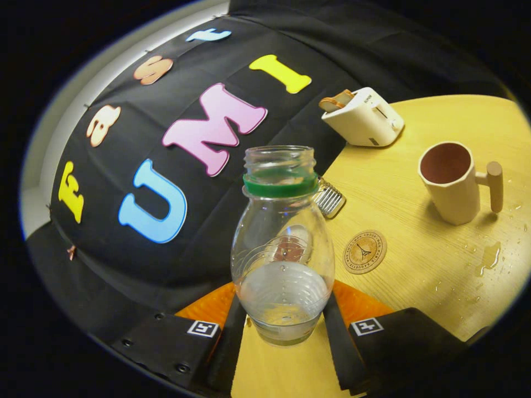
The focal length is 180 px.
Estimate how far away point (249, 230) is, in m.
0.079
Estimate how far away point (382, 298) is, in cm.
20.7
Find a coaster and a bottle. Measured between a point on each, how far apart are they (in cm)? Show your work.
Coaster: at (366, 247), depth ~ 29.8 cm
Bottle: at (283, 246), depth ~ 7.6 cm
Difference in the image plane ~ 16.1 cm
Depth difference = 29.8 - 7.6 = 22.2 cm
Distance = sqrt(difference in the image plane**2 + depth difference**2) = sqrt(16.1**2 + 22.2**2) = 27.4 cm
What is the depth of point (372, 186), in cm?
40.4
